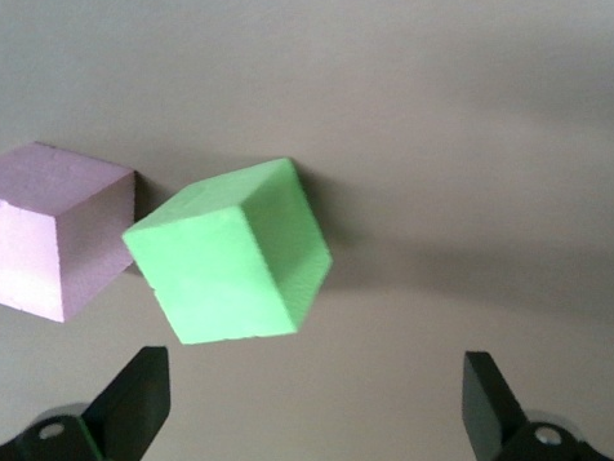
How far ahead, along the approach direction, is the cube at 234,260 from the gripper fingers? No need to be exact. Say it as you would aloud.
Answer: four centimetres
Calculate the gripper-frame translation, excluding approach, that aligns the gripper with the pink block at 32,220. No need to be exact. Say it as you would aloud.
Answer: thirteen centimetres left, four centimetres up
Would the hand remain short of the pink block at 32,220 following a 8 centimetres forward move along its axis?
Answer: nope
